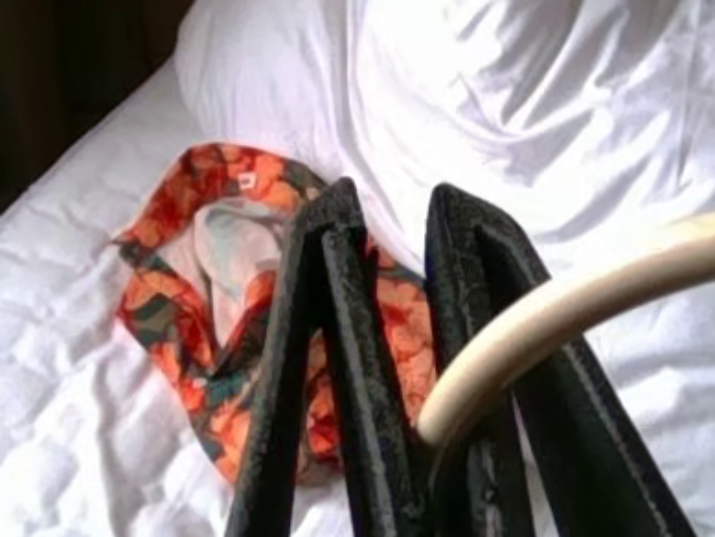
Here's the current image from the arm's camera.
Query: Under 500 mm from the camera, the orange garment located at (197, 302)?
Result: no
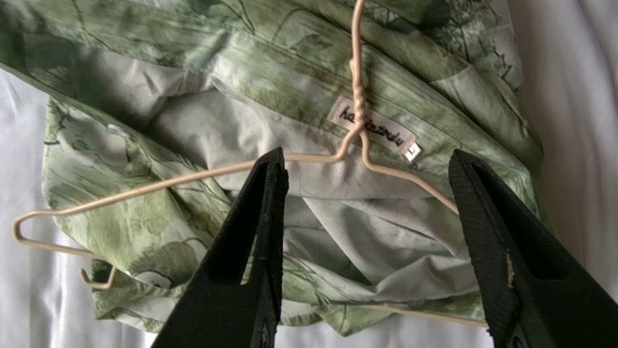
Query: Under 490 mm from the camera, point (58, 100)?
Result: yes
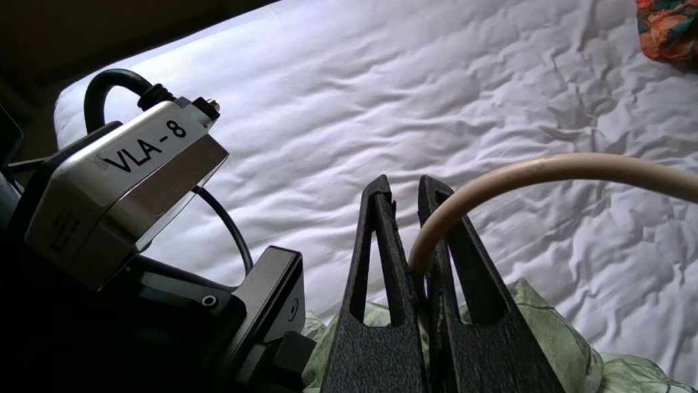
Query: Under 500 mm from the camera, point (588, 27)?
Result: no
